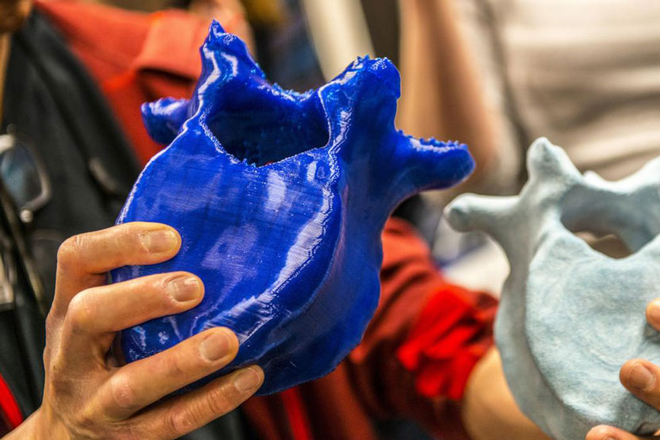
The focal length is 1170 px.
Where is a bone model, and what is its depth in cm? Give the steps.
Location: (279, 208)
Edges: (201, 384), (358, 59)
Span in the image = sqrt((358 - 201)^2 + (384 - 59)^2) = 361 px
True span: about 13.5 cm
Distance = focal length * true span / span in the image = 1170 * 13.5 / 361 = 43.8 cm
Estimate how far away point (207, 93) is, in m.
0.449
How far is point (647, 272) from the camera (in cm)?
46.9
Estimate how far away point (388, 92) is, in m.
0.451
